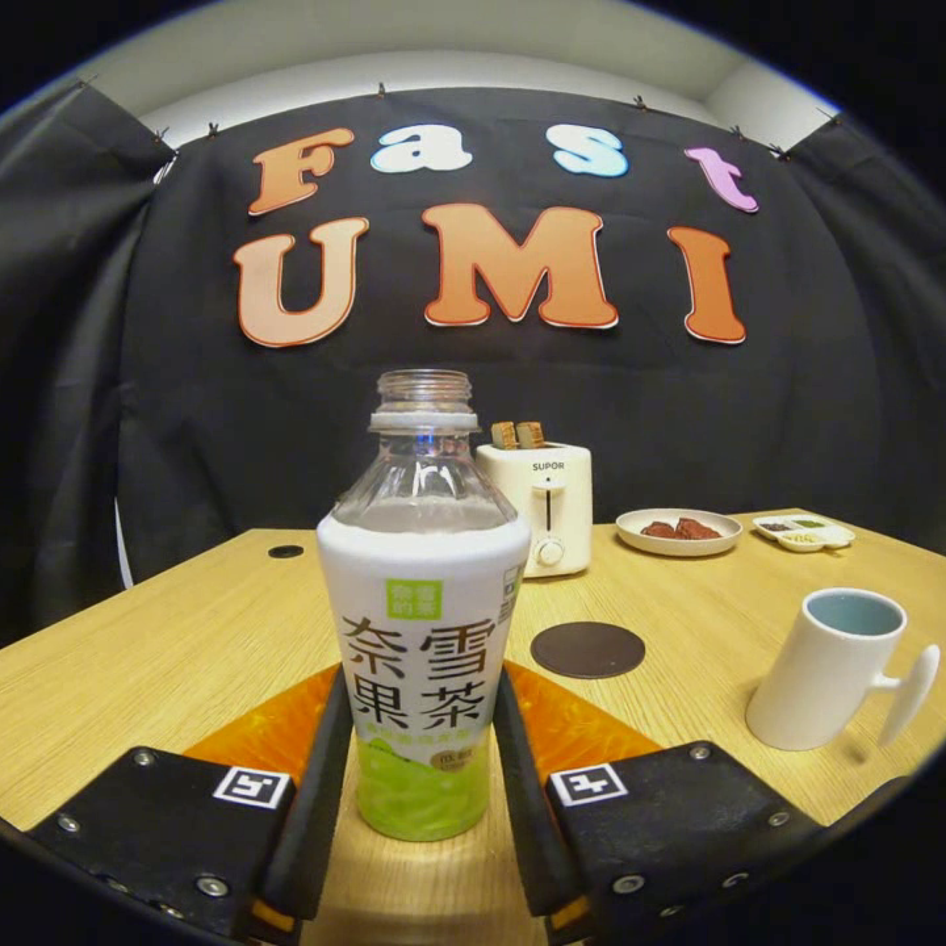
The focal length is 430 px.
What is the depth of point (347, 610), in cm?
10.1
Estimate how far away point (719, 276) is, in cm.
62.5
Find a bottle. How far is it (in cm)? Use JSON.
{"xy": [421, 530], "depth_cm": 9.4}
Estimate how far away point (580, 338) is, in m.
0.68
